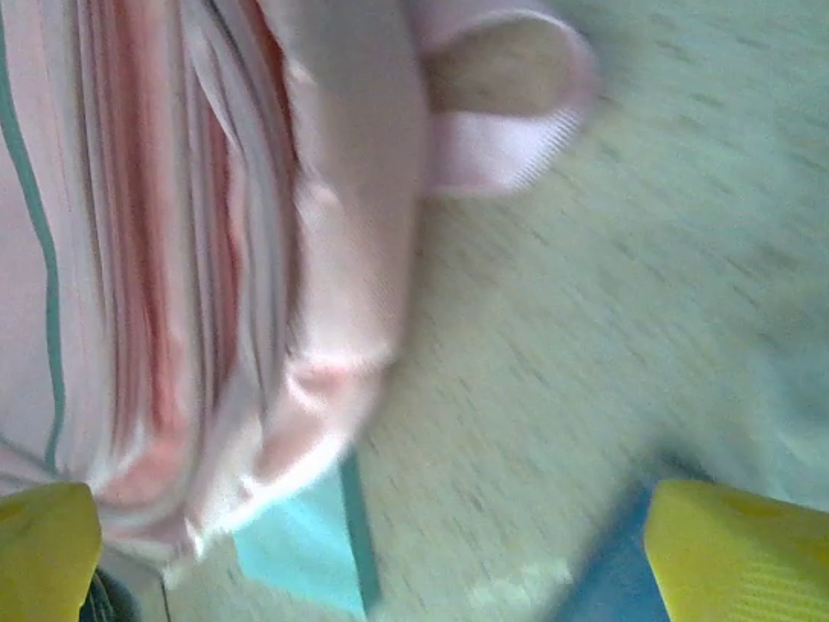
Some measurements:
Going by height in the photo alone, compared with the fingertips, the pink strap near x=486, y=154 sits higher.
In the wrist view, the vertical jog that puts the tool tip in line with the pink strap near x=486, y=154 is 3cm up.
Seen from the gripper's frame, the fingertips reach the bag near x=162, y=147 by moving 6cm left, 3cm up and 11cm forward.
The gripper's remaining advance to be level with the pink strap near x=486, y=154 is 11cm.
